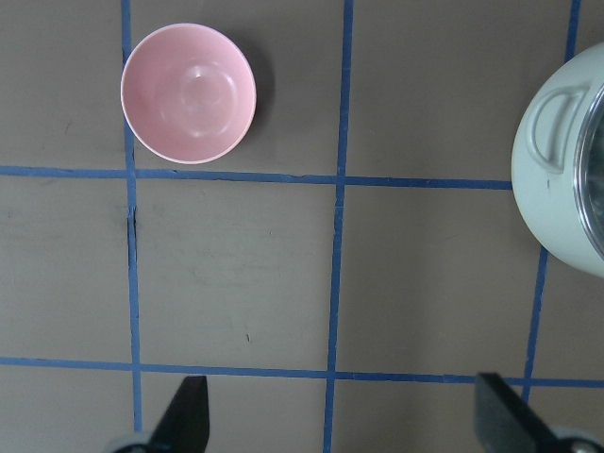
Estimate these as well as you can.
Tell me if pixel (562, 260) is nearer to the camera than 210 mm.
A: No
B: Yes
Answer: A: No
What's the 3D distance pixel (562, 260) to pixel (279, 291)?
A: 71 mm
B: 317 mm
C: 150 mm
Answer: B: 317 mm
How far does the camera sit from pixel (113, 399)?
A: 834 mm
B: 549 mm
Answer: B: 549 mm
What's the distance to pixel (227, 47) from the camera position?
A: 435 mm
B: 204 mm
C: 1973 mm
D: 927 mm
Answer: A: 435 mm
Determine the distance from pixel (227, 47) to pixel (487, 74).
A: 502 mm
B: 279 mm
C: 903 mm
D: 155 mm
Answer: B: 279 mm
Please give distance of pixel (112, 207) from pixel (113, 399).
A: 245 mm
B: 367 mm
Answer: A: 245 mm
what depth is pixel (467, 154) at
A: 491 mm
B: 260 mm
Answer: A: 491 mm
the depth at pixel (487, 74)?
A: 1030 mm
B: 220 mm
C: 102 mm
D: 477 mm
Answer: D: 477 mm
